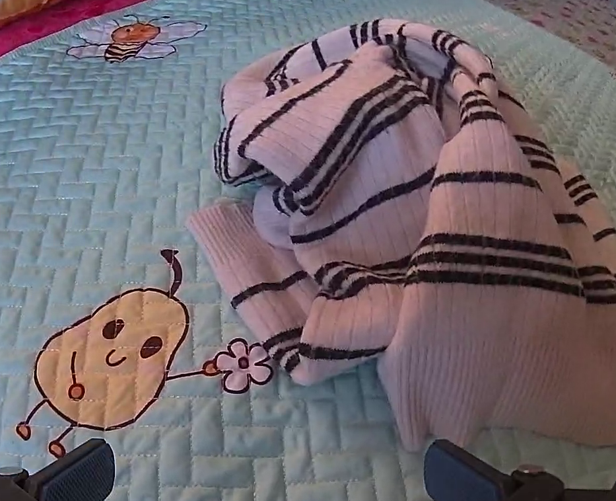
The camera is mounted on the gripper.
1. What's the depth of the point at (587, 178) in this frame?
About 42.0 cm.
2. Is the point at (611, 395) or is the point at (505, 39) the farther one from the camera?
The point at (505, 39).
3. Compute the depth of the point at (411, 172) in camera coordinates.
About 25.2 cm.
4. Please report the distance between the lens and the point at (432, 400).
About 21.8 cm.
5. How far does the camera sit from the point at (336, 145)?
About 24.2 cm.
